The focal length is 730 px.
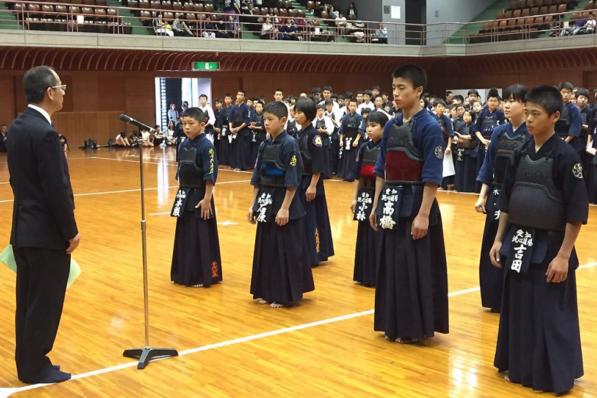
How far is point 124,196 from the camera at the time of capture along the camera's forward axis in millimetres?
14213

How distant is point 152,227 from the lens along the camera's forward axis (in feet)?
35.9

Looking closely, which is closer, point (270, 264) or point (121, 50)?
point (270, 264)

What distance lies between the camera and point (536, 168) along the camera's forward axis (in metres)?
4.62

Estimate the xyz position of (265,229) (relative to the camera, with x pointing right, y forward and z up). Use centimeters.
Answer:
(-31, 676, -28)

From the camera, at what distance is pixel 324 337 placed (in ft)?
19.3

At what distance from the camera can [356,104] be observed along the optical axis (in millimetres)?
15703

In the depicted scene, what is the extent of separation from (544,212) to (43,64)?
71.8 feet

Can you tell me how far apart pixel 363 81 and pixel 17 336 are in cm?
2851

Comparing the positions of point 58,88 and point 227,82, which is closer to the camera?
point 58,88

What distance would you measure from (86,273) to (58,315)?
333cm

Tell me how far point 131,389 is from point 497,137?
381cm

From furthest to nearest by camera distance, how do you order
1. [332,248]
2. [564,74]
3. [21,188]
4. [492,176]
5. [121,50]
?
[564,74]
[121,50]
[332,248]
[492,176]
[21,188]

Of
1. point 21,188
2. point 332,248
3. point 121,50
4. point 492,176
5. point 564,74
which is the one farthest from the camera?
point 564,74

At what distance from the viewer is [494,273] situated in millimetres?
6401

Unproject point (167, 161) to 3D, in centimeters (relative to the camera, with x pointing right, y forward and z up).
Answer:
(-382, 2137, 110)

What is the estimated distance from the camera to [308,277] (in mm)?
6886

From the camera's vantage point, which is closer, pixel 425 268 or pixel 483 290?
pixel 425 268

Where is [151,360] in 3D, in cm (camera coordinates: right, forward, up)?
(-108, 536, -118)

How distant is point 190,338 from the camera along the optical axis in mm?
5885

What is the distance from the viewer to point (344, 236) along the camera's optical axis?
1020 centimetres

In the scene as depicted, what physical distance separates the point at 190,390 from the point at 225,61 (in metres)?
23.2

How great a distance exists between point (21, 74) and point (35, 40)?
4.53 metres
